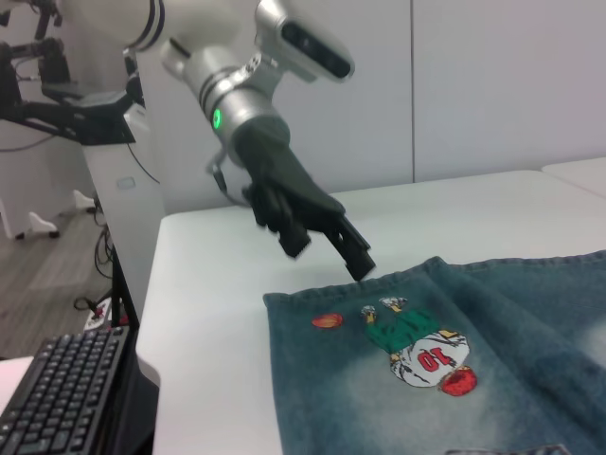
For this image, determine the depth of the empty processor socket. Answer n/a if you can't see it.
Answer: n/a
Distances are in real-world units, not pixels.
How far off is point x=37, y=246 from point x=469, y=265?
Answer: 281.5 cm
Point to the keyboard. Answer n/a if you can't see it.
Answer: x=66, y=399
